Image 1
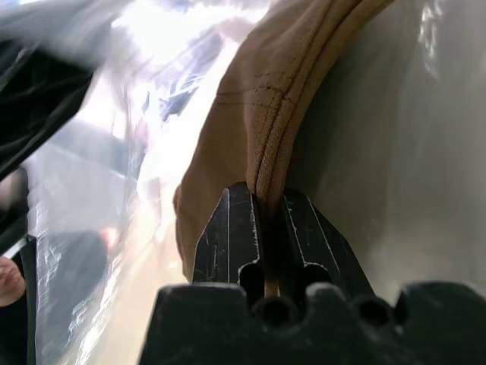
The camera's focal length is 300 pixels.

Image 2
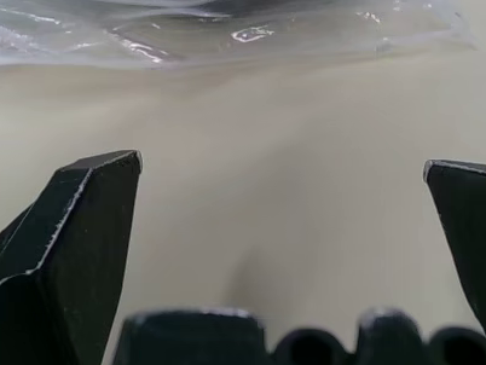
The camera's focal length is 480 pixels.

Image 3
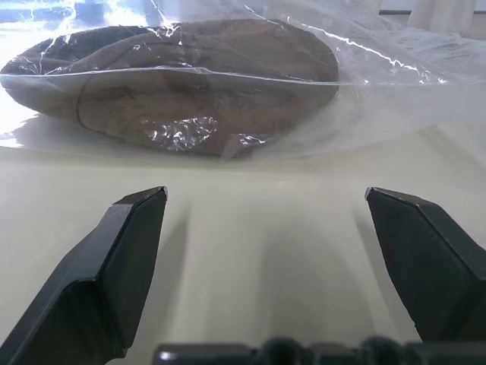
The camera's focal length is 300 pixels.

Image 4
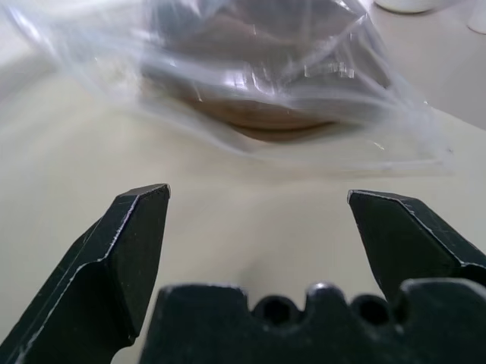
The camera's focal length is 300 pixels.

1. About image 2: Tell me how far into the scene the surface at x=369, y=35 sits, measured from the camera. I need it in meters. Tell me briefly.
Around 0.198 m.
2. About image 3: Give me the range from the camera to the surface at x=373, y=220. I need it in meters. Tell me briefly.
Close to 0.097 m.
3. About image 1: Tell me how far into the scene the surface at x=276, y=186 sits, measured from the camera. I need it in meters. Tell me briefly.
That's 0.080 m.
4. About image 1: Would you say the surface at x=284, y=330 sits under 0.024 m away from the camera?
no
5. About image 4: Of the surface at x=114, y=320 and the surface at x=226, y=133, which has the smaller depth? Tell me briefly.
The surface at x=114, y=320 is nearer.
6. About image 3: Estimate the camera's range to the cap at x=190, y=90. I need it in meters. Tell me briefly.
Somewhere near 0.133 m.
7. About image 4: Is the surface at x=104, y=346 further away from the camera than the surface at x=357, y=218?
no
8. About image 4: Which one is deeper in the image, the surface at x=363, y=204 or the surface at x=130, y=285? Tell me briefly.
That would be the surface at x=363, y=204.
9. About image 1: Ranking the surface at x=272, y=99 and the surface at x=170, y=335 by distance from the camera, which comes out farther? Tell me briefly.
That's the surface at x=272, y=99.
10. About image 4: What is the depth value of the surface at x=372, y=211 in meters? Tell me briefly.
About 0.088 m.
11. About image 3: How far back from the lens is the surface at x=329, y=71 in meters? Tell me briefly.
The surface at x=329, y=71 sits about 0.140 m away.
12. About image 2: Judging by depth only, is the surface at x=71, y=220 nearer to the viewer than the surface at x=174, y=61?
yes
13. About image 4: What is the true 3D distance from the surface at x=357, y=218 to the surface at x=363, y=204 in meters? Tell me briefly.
approx 0.007 m
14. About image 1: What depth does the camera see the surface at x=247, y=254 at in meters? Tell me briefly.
0.063 m, roughly.
